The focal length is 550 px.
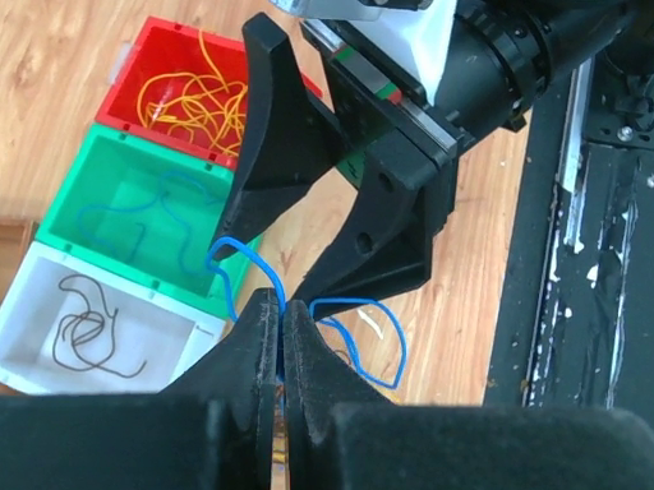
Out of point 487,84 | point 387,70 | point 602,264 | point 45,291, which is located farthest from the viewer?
point 602,264

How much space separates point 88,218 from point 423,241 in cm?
41.1

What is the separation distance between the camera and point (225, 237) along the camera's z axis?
0.265 meters

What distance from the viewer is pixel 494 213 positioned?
1.775 ft

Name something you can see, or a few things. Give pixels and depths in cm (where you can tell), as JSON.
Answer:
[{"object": "blue wire", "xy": [354, 300]}, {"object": "red bin", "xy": [153, 47], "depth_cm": 53.0}]

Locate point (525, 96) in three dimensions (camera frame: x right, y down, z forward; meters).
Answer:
(0.078, -0.059, 0.223)

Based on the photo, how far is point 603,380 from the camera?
19.74 inches

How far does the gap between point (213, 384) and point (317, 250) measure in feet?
1.496

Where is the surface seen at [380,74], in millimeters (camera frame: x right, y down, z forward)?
(17, -58, 187)

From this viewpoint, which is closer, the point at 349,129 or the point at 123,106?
the point at 349,129

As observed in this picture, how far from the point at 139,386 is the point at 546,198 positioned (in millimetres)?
428

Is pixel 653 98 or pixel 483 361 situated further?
pixel 653 98

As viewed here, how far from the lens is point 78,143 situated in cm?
57.7

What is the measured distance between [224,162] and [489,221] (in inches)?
10.12

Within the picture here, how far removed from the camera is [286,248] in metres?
0.541

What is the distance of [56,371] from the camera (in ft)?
1.660

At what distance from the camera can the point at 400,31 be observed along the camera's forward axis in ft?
0.561

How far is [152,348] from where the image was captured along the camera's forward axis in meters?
0.520
